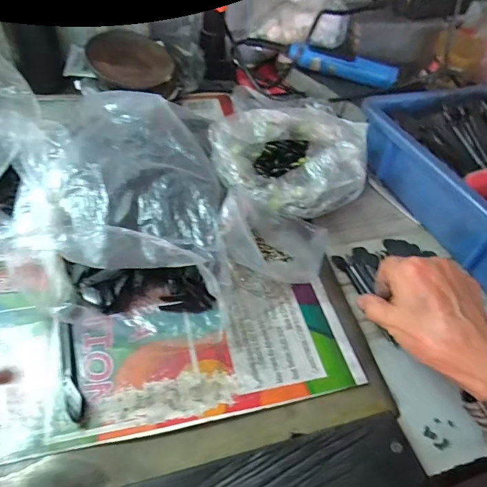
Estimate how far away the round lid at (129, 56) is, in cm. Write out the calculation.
Opposite edges: (84, 52), (174, 67)
True size: about 12.7 cm
Size in the image = sqrt((174 - 84)^2 + (67 - 52)^2) = 91 px
Focal length: about 390 px
Distance = focal length * true size / size in the image = 390 * 12.7 / 91 = 54.4 cm
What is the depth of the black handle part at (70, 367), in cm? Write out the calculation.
Opposite edges: (60, 322), (79, 424)
True size: about 7.6 cm
Size in the image = sqrt((79 - 60)^2 + (424 - 322)^2) = 104 px
Distance = focal length * true size / size in the image = 390 * 7.6 / 104 = 28.5 cm
